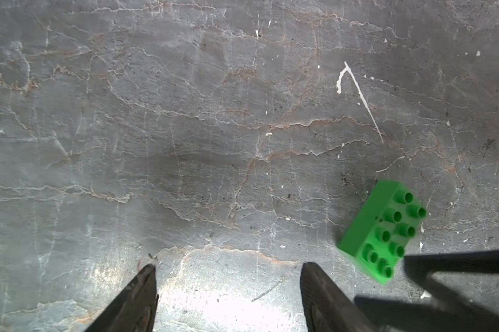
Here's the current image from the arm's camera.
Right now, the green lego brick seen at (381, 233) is 4.8 in from the gripper tips.
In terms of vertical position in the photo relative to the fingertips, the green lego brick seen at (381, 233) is further up.
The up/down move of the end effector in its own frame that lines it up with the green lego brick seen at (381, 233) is 1.2 in down.
